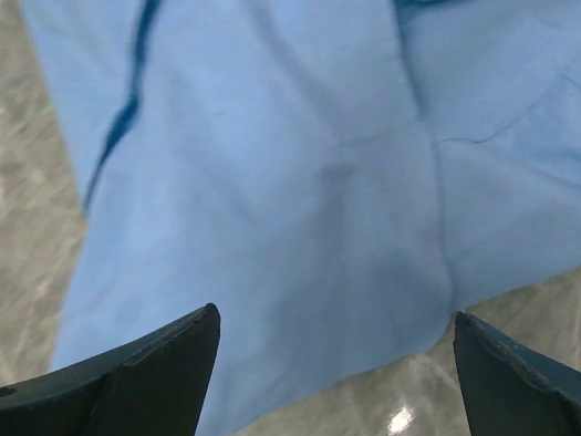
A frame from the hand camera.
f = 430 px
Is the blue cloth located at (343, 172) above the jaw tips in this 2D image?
yes
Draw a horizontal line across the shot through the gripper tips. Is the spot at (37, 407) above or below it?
below
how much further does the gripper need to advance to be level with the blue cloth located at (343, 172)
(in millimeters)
91
